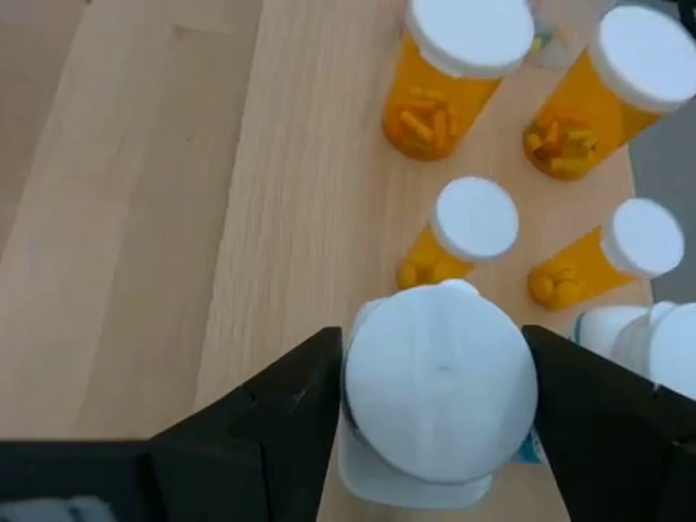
If a function returns true when its first argument is nearer the camera, does `check(the white cap near (645, 55), the white bottle near (688, 345))` return true?
[a] no [b] yes
Answer: a
Cutting a taut straight cable from the camera to each object, which object, the white cap near (645, 55) or the white bottle near (688, 345), gets the longer cable?
[a] the white bottle [b] the white cap
Answer: b
In a selfie-style mirrored version of this photo, is the white cap near (645, 55) on the right side?
[a] no [b] yes
Answer: a
If you scatter-plot the objects' pixel coordinates on matplotlib's default y-up axes without inverting them, which of the white cap near (645, 55) or the white bottle near (688, 345) is plotted lower?
[a] the white cap [b] the white bottle
Answer: a
